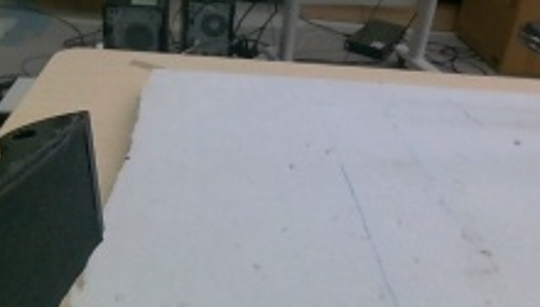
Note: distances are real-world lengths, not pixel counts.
The spot at pixel (528,8) and the spot at pixel (393,305) sit about 226.0 centimetres from each other.
The segment joining the spot at pixel (40,106) and the spot at pixel (209,278) has a length of 22.7 centimetres.
The spot at pixel (209,278) has a depth from the camera of 24.2 centimetres.
